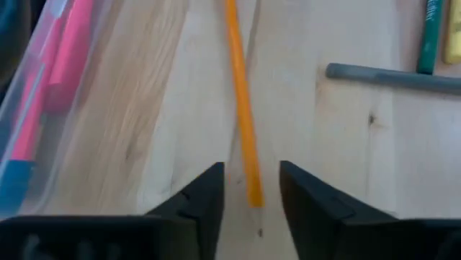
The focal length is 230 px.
| gripper line-up move for the orange pencil | Left by 0.008 m, up by 0.053 m. |
| approach-axis distance from the jaw tips to the orange pencil | 0.054 m. |
